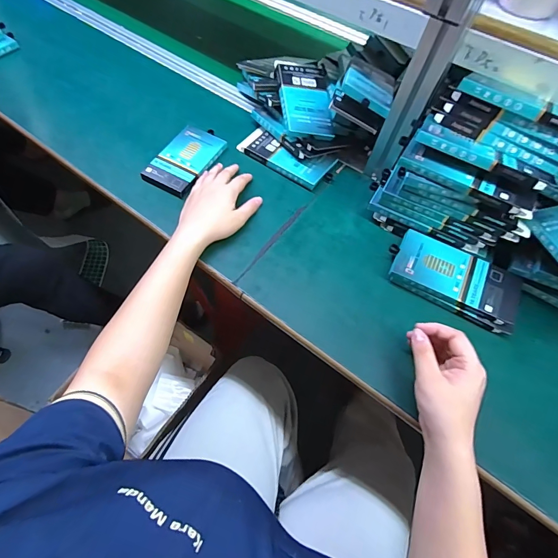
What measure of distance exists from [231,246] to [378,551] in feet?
1.48

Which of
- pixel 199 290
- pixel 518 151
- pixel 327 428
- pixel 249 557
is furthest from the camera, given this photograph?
pixel 199 290

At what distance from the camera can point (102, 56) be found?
665mm

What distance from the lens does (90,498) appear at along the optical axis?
22.9 cm

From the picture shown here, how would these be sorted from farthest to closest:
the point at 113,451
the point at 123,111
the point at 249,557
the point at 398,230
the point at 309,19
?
the point at 309,19 → the point at 123,111 → the point at 398,230 → the point at 113,451 → the point at 249,557

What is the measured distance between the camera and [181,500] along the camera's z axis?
273 millimetres

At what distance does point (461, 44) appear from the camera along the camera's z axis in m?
0.45

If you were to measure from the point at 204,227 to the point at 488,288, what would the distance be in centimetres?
37.4

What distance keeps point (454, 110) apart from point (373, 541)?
568 mm

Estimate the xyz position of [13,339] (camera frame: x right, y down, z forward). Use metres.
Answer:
(-0.821, 0.185, 1.034)

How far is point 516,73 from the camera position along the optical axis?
44.1cm

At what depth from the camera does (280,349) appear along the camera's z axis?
1014mm

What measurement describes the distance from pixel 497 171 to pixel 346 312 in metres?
0.23

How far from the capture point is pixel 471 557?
1.169 ft

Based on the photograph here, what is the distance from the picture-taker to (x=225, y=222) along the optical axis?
487 millimetres

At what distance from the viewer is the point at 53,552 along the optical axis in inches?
7.27

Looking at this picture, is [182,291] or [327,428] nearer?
[182,291]

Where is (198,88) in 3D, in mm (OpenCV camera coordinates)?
(-158, -365, 669)

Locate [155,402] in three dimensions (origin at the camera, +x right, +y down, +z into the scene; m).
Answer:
(-0.318, 0.313, 0.894)

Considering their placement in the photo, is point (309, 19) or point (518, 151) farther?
point (309, 19)

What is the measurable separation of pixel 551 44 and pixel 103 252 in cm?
124.6

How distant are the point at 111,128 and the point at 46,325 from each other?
78.2 centimetres

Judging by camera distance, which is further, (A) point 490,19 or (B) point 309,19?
(B) point 309,19
